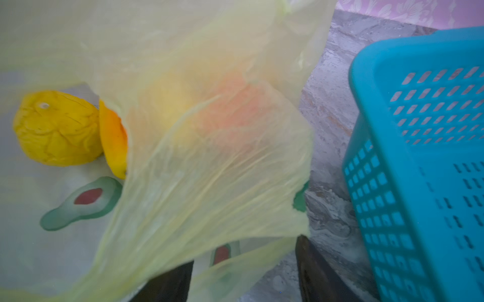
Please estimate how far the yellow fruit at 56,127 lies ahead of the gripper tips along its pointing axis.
About 9 centimeters

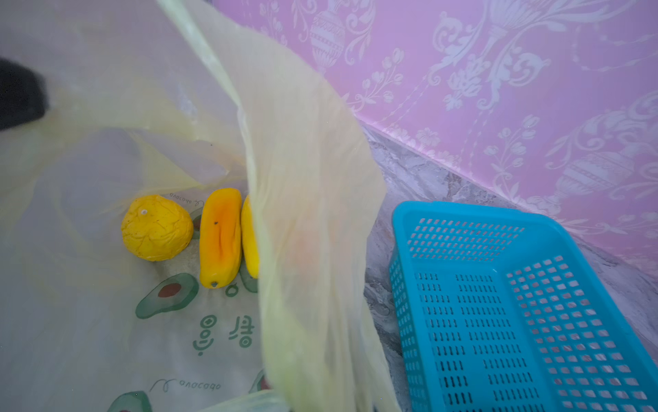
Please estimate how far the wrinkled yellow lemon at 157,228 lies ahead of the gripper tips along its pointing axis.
About 15 centimeters

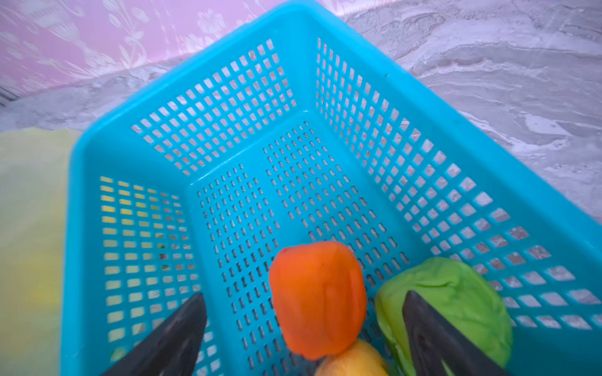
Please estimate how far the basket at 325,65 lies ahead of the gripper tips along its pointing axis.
About 17 centimeters

